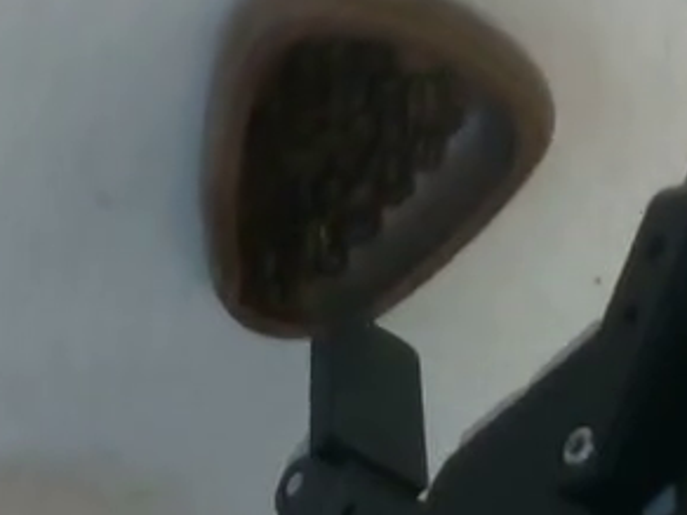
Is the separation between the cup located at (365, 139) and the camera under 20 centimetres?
no
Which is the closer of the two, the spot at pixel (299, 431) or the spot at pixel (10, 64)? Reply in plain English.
Checking the spot at pixel (299, 431) against the spot at pixel (10, 64), the one with less depth is the spot at pixel (10, 64).
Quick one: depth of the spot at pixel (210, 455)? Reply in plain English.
The depth of the spot at pixel (210, 455) is 39.7 centimetres.
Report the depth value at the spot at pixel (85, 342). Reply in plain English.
In camera coordinates, the spot at pixel (85, 342) has a depth of 37.1 centimetres.
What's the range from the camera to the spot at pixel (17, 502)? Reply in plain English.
The scene depth at the spot at pixel (17, 502) is 40.3 centimetres.
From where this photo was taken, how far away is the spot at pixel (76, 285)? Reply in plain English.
The spot at pixel (76, 285) sits 36.1 centimetres from the camera.
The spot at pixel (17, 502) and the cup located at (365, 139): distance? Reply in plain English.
From the spot at pixel (17, 502) to the cup located at (365, 139) it is 15.5 centimetres.
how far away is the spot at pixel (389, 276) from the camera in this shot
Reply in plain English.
Measured from the camera, the spot at pixel (389, 276) is 34.6 centimetres away.
